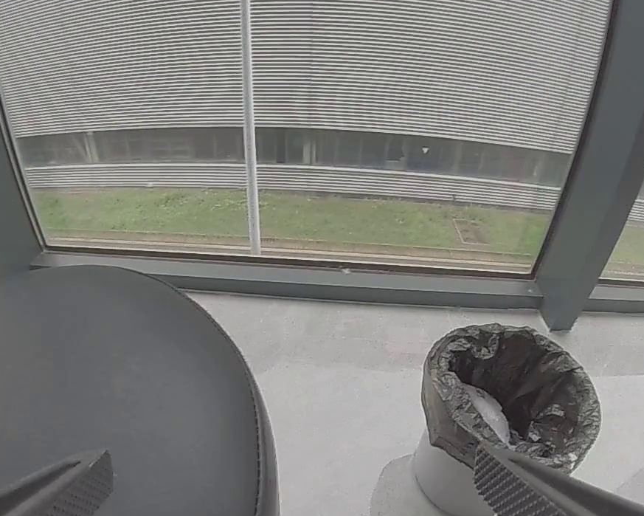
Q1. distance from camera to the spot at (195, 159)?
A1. 0.834 m

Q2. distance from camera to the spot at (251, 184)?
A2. 0.858 m

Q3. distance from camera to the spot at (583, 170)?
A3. 0.761 m

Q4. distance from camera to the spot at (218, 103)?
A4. 0.762 m

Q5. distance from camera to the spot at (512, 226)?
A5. 0.900 m

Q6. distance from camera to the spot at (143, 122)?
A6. 0.781 m

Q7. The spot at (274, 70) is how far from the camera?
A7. 0.721 m

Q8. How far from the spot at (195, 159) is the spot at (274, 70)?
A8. 0.272 m

